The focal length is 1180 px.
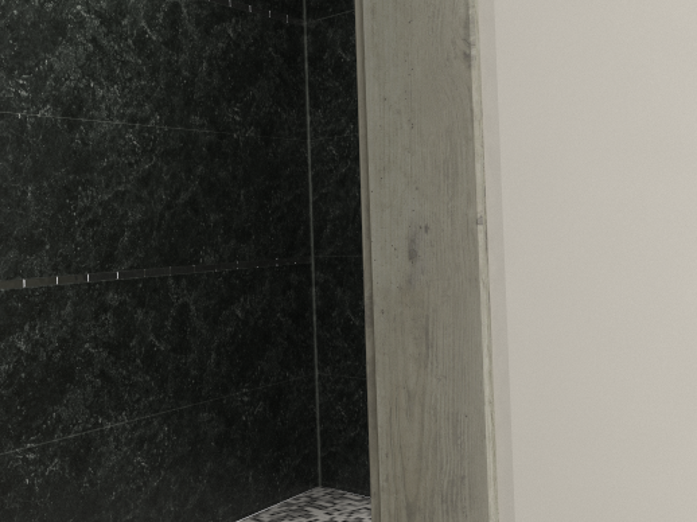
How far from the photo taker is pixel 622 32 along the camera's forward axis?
1.45 m

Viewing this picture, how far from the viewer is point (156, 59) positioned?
4.77 m

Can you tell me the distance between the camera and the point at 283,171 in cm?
552

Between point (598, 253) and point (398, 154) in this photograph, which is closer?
point (598, 253)

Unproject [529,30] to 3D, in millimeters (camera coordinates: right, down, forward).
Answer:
(233, -302, 1514)

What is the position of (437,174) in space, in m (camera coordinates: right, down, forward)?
(0.12, -0.12, 1.59)

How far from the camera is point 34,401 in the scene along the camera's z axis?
13.9 ft

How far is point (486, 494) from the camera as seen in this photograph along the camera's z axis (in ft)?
5.13

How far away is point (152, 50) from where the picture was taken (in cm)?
475

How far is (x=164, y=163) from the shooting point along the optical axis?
4.80 meters

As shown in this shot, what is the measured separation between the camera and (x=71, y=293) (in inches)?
172

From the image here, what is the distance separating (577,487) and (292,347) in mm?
4100

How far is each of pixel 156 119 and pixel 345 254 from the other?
1.16 metres

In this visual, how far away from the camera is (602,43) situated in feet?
4.80

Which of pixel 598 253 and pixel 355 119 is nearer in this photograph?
pixel 598 253

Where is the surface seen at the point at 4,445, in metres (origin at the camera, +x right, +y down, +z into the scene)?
(-1.07, 0.58, 4.12)

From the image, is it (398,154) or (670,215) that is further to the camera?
(398,154)

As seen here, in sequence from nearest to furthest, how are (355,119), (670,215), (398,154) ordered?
(670,215) < (398,154) < (355,119)

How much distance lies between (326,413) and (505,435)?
4171 mm

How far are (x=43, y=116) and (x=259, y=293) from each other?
1413mm

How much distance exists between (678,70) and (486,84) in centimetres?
26

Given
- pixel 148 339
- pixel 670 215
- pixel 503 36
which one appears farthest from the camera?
pixel 148 339

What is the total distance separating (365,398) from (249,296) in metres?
0.69
